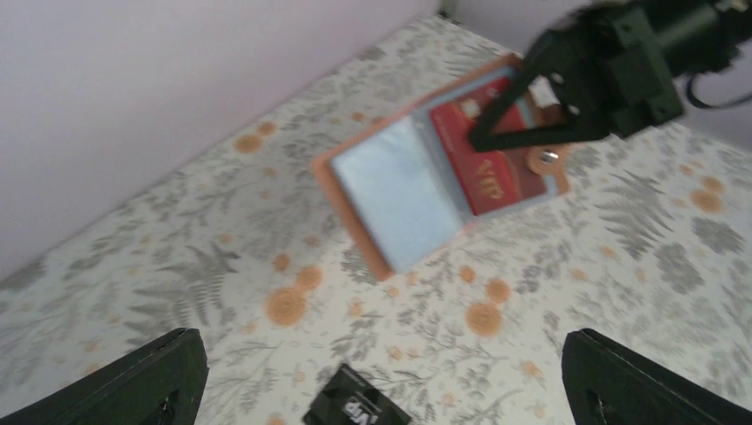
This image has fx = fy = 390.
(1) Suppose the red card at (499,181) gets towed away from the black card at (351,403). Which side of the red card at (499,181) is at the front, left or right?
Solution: right
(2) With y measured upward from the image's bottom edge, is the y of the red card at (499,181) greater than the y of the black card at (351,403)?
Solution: yes
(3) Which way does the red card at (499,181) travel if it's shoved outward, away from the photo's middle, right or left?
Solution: right
